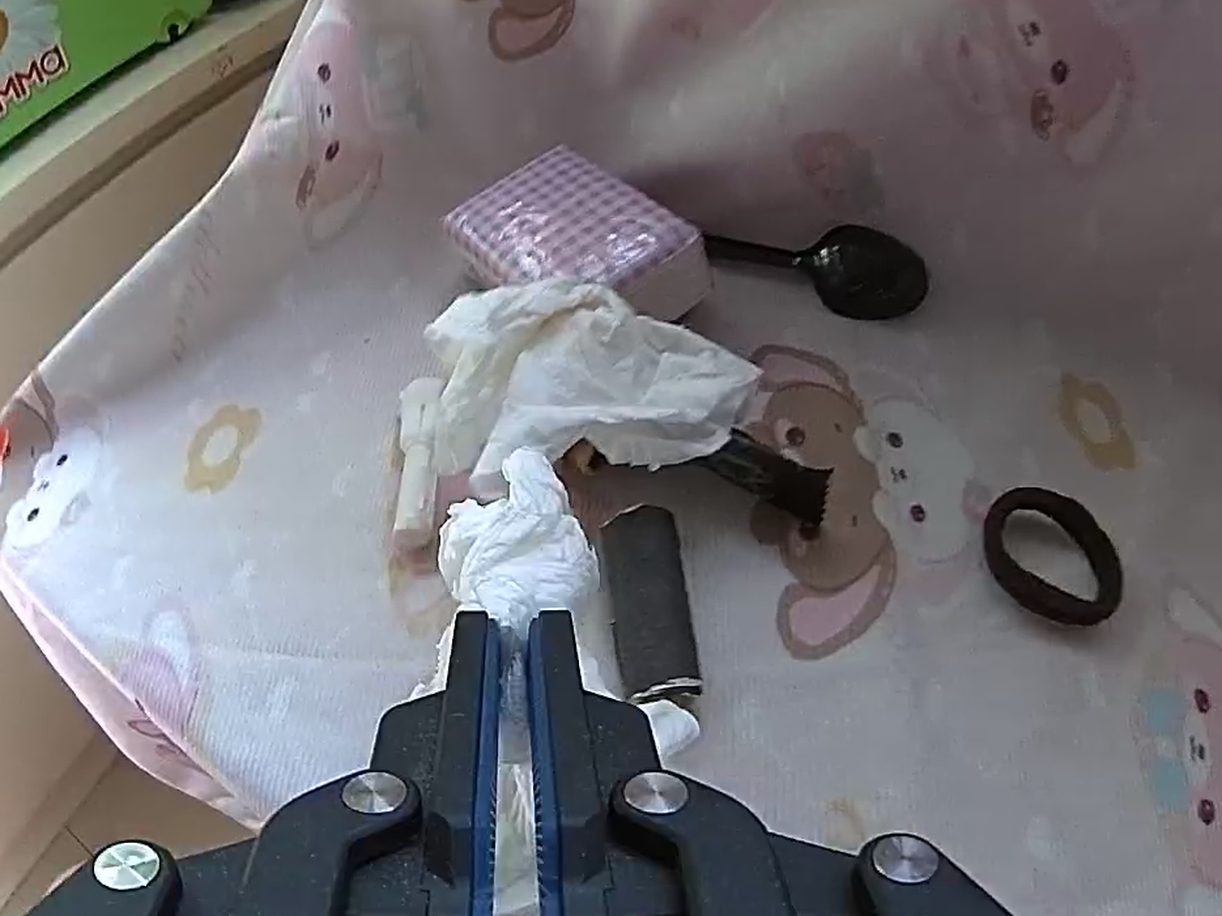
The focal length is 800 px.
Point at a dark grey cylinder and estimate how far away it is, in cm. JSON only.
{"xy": [652, 606], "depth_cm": 16.9}
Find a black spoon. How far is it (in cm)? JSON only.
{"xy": [850, 267], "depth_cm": 23.1}
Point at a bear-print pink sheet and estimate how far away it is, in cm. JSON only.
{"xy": [1098, 97], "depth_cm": 15.9}
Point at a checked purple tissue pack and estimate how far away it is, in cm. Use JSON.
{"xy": [574, 228], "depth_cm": 23.4}
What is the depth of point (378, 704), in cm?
17.5
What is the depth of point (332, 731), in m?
0.17
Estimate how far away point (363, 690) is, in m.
0.18
